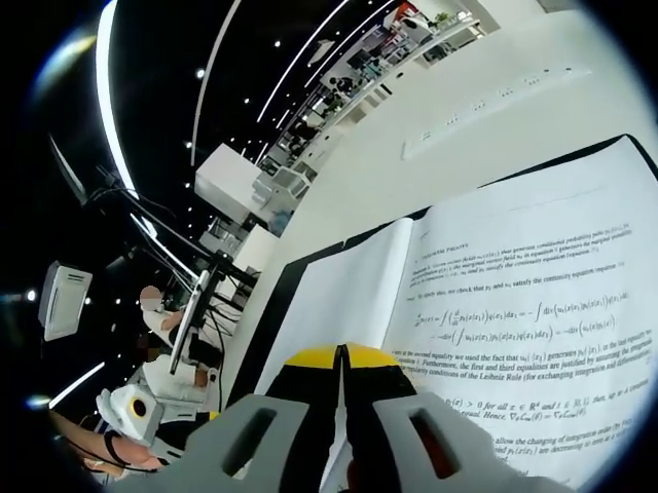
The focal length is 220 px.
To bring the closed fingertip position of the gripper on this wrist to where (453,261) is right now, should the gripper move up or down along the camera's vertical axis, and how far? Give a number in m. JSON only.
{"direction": "up", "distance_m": 0.056}

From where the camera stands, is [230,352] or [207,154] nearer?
[230,352]

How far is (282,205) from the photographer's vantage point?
3.74 meters

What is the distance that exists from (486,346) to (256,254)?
1915 mm

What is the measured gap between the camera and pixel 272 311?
32.1cm

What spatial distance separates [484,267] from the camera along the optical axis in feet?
0.28

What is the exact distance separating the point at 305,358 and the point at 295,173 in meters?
3.09

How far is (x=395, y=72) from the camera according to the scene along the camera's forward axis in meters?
1.45

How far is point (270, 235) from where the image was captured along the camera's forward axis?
6.338 feet

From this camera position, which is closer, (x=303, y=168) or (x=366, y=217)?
(x=366, y=217)

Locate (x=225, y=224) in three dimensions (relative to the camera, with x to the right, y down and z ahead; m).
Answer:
(-2.590, -0.618, 4.523)

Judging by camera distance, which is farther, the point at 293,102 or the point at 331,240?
the point at 293,102

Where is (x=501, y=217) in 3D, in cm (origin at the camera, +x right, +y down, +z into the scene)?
(8.6, -1.8, 9.0)

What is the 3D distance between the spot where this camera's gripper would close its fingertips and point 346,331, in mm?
23

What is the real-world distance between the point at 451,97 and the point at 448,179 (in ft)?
0.72

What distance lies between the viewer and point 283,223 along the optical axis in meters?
3.92

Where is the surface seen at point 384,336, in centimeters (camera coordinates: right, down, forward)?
(2.6, 4.9, 11.5)

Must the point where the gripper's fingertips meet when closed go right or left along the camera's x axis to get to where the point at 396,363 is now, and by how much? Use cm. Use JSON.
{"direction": "right", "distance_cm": 2.2}

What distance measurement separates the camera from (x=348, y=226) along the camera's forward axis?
0.27 meters

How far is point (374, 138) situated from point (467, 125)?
29.2 cm

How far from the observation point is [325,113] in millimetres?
4498

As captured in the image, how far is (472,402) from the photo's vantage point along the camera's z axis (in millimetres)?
55

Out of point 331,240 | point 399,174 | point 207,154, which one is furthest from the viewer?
point 207,154

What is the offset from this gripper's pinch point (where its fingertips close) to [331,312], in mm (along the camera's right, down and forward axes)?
(-9, -8, 58)

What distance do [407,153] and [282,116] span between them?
5.66m

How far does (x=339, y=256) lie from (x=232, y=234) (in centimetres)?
497.3

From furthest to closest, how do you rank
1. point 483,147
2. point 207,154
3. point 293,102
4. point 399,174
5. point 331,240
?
point 293,102
point 207,154
point 331,240
point 399,174
point 483,147
